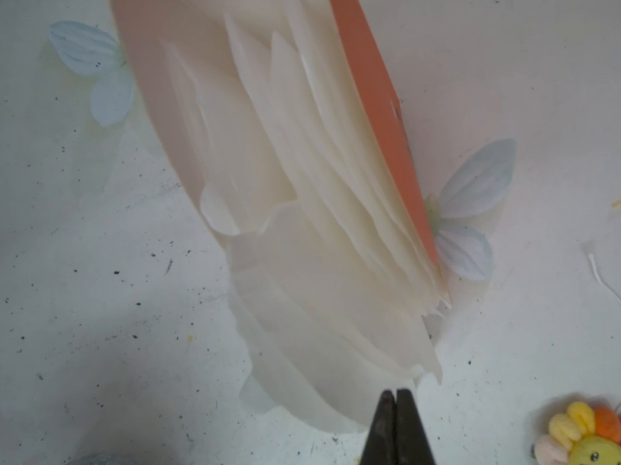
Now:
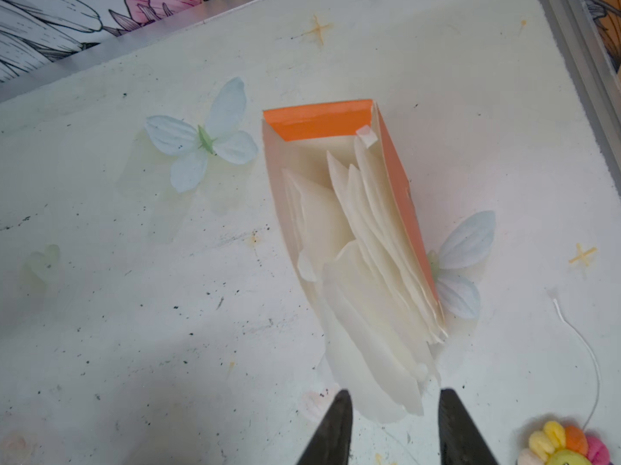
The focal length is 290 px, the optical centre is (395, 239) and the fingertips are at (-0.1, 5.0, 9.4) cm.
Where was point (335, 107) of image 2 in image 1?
out of view
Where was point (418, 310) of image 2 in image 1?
[405, 276]
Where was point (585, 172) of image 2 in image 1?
out of view
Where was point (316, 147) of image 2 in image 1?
out of view
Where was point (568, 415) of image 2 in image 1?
[598, 394]
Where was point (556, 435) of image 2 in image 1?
[582, 418]
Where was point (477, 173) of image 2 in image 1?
[493, 88]
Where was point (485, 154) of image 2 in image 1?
[503, 62]
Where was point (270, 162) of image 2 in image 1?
[136, 29]
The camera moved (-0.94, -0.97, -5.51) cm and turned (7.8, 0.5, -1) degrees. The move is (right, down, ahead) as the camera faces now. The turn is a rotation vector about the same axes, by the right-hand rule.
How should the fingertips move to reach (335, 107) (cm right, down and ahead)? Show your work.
In image 1: out of view, so can't triangulate
Estimated depth: about 12.9 cm
Right of the camera: about -2.7 cm
Down from the camera: about -5.5 cm
From the fingertips = (right, down, depth) - fingertips = (-2.7, -5.5, 12.9) - (-0.1, 5.0, 9.4) = (-2.6, -10.5, 3.5) cm
Between the fingers? no
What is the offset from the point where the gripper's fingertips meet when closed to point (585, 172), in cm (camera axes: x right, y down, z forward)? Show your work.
In image 1: out of view, so can't triangulate
Estimated depth: about 24.7 cm
Right of the camera: about 16.2 cm
Down from the camera: about -5.4 cm
From the fingertips = (right, down, depth) - fingertips = (16.2, -5.4, 24.7) - (-0.1, 5.0, 9.4) = (16.3, -10.4, 15.3) cm
Between the fingers? no
